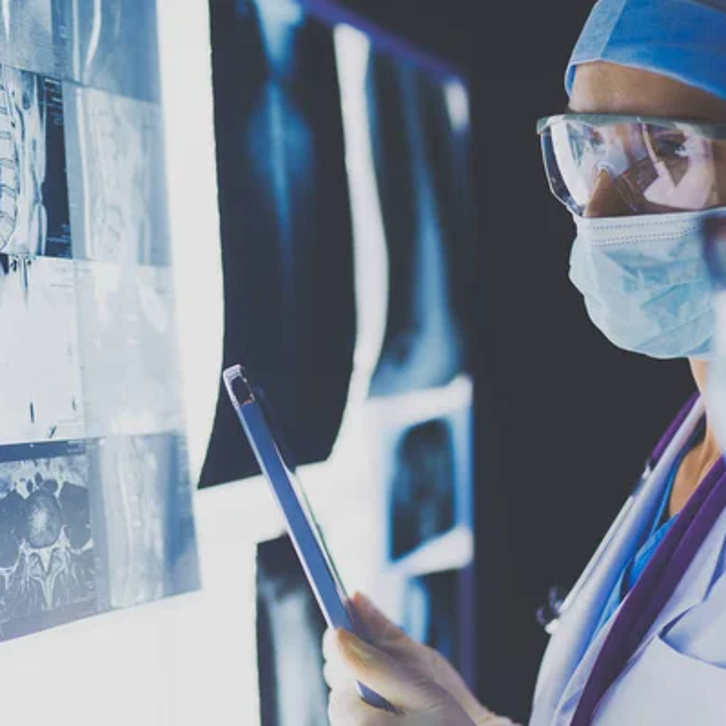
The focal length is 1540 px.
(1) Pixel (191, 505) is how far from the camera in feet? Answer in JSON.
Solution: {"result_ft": 3.9}
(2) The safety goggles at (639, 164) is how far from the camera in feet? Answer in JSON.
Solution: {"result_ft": 3.7}
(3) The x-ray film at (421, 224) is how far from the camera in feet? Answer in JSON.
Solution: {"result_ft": 5.1}
